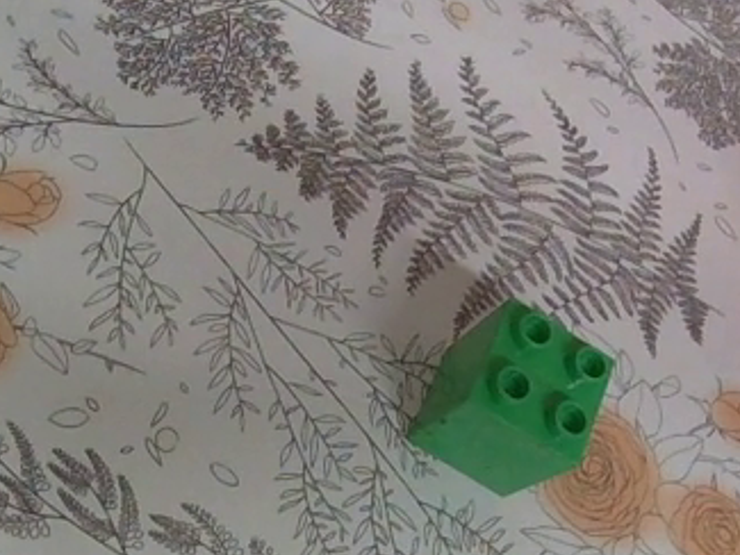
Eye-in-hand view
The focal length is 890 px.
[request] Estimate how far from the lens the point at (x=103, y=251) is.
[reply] 9.0 in
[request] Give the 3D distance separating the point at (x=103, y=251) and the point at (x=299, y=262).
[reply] 2.1 in
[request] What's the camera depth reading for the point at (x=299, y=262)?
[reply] 9.8 in
